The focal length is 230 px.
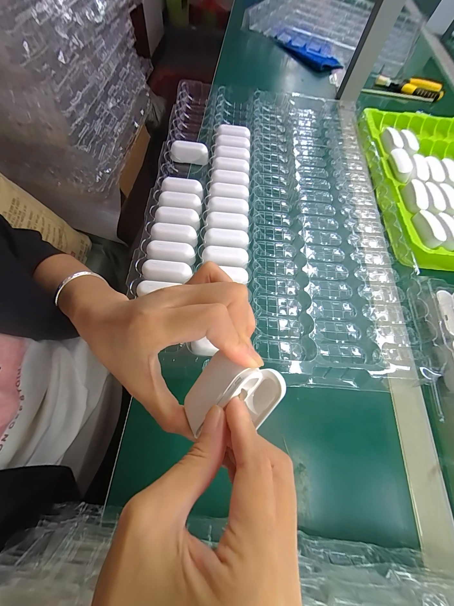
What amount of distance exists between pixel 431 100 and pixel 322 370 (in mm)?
772

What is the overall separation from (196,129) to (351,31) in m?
0.668

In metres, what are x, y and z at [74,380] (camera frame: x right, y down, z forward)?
(-0.195, 0.099, 0.296)

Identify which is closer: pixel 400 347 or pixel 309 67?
pixel 400 347

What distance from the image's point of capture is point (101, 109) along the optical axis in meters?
0.702

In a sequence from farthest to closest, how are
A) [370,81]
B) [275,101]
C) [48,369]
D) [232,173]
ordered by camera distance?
[370,81], [275,101], [232,173], [48,369]

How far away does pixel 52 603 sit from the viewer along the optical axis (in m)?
0.149

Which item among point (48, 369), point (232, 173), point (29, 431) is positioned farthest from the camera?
point (232, 173)

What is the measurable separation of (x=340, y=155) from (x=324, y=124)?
0.320 ft

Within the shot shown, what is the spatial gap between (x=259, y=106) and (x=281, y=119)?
5.4 cm

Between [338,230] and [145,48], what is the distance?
98.75 inches

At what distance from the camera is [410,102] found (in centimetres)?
59.2

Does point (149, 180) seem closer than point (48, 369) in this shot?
No

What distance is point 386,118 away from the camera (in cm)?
50.5

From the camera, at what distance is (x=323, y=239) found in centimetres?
36.4

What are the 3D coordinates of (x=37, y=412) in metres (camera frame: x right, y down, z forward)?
(-0.205, 0.118, 0.250)

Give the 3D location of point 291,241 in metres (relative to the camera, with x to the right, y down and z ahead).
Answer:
(0.100, -0.095, 0.361)

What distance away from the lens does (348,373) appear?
278 millimetres

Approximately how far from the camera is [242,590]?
0.075 meters

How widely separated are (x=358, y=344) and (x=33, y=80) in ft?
2.684

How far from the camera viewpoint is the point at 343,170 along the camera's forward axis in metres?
0.437

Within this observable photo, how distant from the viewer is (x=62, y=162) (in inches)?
29.35

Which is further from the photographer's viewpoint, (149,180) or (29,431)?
(149,180)
